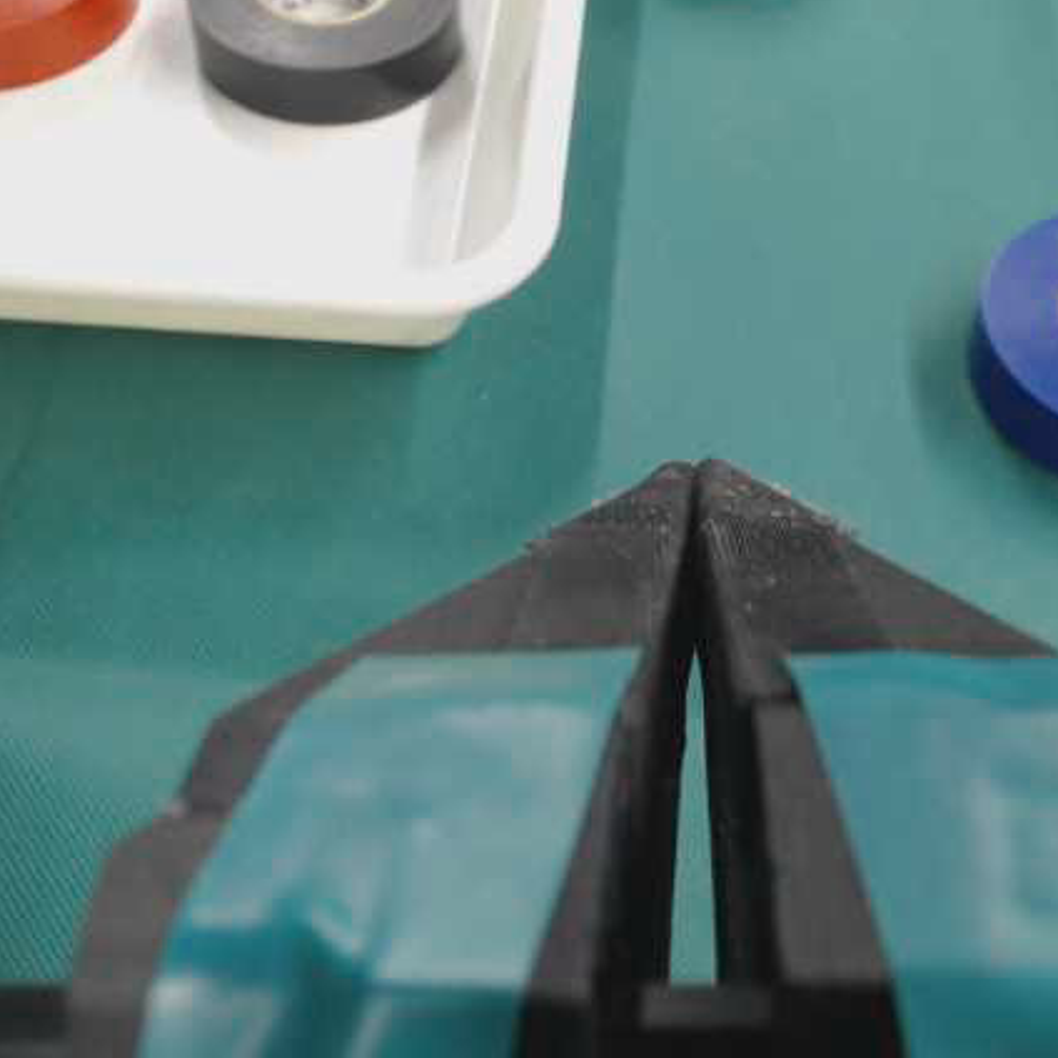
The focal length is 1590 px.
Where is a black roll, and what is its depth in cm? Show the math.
Pixel: (325, 8)
Edge pixels: (194, 19), (458, 8)
Apparent span = sqrt((458 - 194)^2 + (19 - 8)^2) = 264 px
True span: about 6.4 cm
Depth = focal length * true span / apparent span = 1590 * 6.4 / 264 = 38.5 cm
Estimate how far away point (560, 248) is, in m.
0.377
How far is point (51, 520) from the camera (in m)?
0.321
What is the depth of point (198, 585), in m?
0.314
